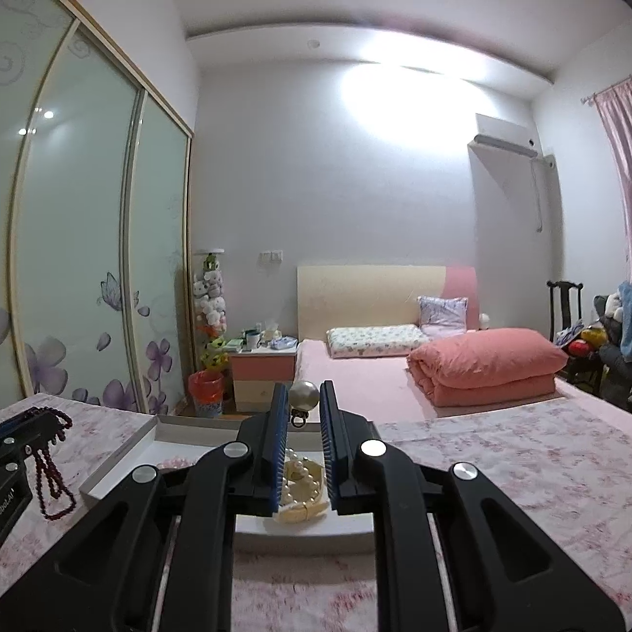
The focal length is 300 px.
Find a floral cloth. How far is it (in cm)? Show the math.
Pixel: (397, 339)
Endpoints: (328, 343), (427, 339)
Apparent size = √((427 − 328)² + (343 − 339)²) = 99 px
True size ≈ 64.5 cm
Distance = focal length × true size / apparent size = 300 × 64.5 / 99 = 195.5 cm
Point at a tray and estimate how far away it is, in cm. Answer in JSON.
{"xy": [167, 442], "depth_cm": 38.1}
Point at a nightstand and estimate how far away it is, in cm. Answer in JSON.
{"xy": [256, 369], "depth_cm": 199.7}
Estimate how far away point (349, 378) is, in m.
1.510
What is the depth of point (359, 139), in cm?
213.3
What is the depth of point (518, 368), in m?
1.005
